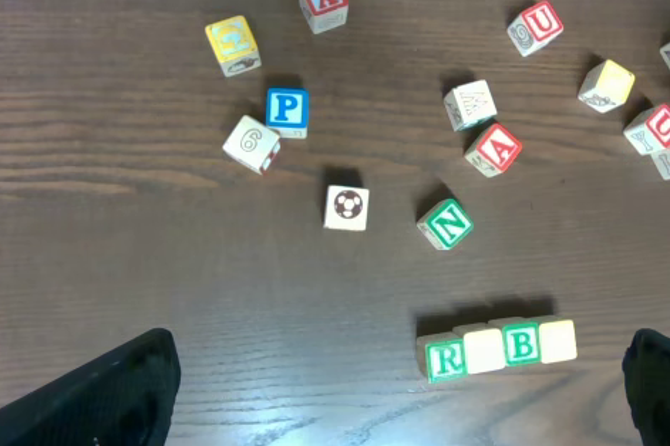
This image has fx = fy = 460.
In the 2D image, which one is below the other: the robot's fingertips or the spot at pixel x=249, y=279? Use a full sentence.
In the 2D image, the robot's fingertips are below the spot at pixel x=249, y=279.
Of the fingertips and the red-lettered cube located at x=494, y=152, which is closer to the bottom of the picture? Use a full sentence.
The fingertips are closer to the bottom edge than the red-lettered cube located at x=494, y=152.
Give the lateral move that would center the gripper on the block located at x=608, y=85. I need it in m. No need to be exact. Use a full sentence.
Lining my fingers up with the block located at x=608, y=85 takes a sideways move of 0.18 m right.
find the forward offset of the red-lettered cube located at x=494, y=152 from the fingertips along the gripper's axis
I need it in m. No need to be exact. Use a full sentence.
Projected onto the approach axis, the distance from the fingertips to the red-lettered cube located at x=494, y=152 comes to 0.27 m.
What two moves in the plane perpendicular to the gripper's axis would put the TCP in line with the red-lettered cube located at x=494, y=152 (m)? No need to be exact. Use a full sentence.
The sideways and vertical offset from the gripper's axis to the red-lettered cube located at x=494, y=152 is 0.08 m right and 0.06 m down.
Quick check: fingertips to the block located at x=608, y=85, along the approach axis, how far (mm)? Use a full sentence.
Counting only the direction the gripper points, the block located at x=608, y=85 is ahead of the jaw tips by 325 mm.
